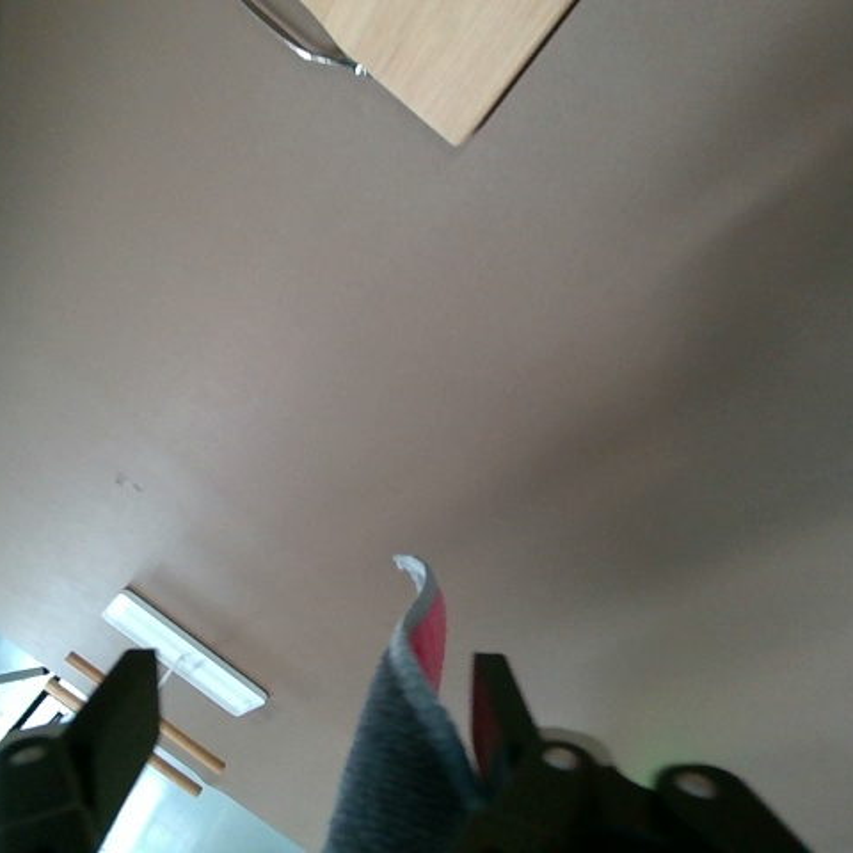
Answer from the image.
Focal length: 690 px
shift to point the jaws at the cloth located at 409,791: Right by 0.8 inches, down by 0.3 inches
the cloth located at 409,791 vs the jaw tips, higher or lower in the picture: Lower
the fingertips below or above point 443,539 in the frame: Below
